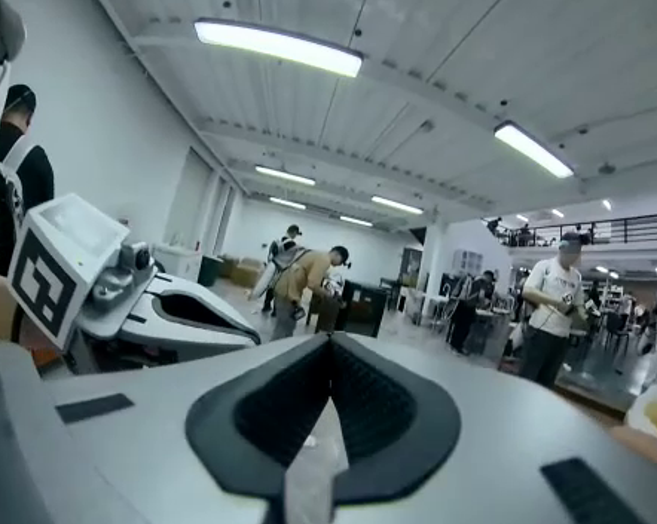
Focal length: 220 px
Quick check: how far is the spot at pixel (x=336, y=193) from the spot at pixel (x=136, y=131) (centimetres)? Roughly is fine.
356 centimetres
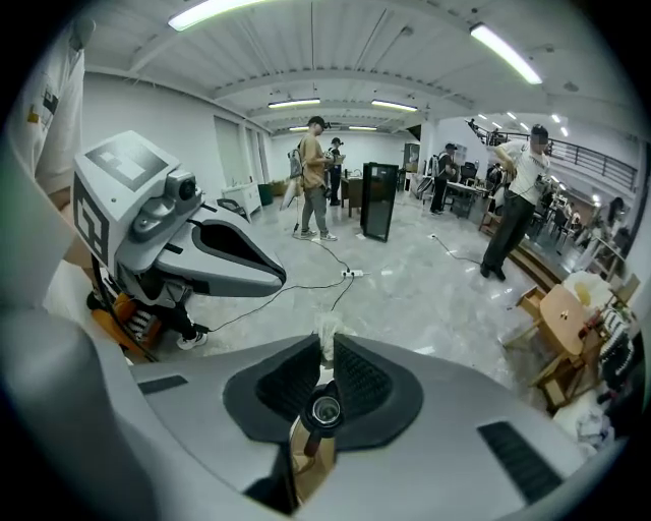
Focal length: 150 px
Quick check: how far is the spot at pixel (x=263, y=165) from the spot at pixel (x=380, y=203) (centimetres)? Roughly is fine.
505 centimetres
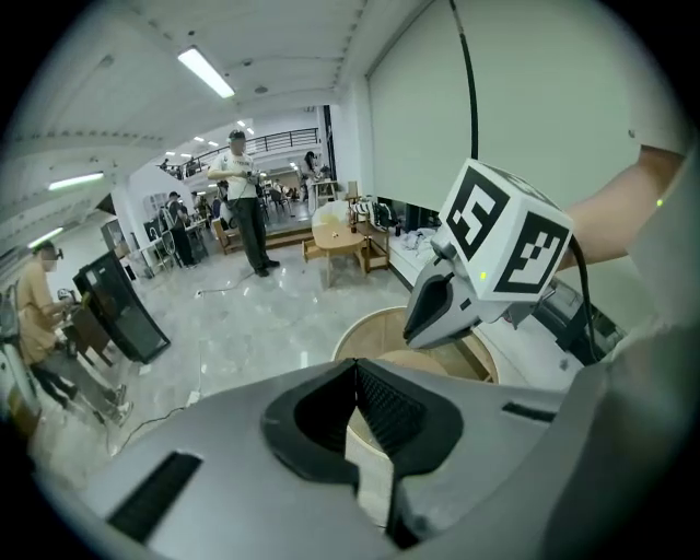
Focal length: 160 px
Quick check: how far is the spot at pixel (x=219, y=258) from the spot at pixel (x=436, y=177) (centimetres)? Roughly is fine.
398 centimetres
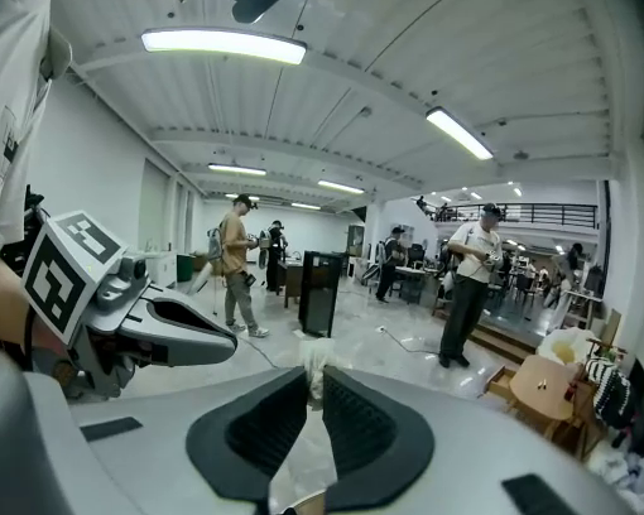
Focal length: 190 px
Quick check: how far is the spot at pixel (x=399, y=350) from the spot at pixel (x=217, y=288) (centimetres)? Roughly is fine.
372 centimetres
